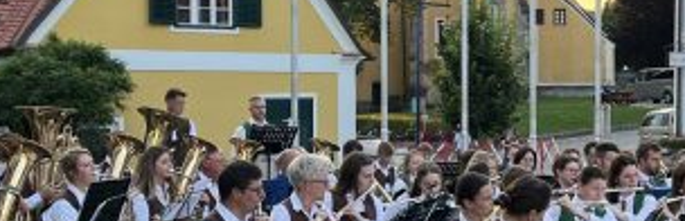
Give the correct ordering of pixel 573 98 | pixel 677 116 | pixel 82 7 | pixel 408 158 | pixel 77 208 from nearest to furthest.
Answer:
1. pixel 77 208
2. pixel 408 158
3. pixel 82 7
4. pixel 677 116
5. pixel 573 98

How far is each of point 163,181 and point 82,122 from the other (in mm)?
10712

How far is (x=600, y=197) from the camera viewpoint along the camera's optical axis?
30.6 feet

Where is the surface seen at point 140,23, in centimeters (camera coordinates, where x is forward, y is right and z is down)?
(2355, -366, -157)

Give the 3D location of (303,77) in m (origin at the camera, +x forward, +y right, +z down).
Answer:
(25.34, -0.77, -0.64)

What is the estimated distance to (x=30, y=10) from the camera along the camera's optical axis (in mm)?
22861

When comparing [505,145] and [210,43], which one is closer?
[505,145]

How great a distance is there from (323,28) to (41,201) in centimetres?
1706

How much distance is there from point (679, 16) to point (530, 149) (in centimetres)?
2153

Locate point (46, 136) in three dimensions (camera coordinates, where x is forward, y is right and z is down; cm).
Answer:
(1132, -258, 22)

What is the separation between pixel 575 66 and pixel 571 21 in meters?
2.21

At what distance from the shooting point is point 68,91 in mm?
20447

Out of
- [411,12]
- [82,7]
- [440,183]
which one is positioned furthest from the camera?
[411,12]

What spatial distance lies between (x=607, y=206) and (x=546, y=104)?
148 ft

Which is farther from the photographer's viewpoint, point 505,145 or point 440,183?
point 505,145

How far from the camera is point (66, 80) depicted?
20.4 metres

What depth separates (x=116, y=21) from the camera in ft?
76.5

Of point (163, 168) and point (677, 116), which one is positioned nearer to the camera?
point (163, 168)

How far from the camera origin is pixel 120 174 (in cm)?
1032

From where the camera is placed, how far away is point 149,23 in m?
23.6

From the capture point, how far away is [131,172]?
33.7 feet

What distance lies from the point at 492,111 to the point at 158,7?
30.6ft

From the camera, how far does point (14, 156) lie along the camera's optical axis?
7888 millimetres
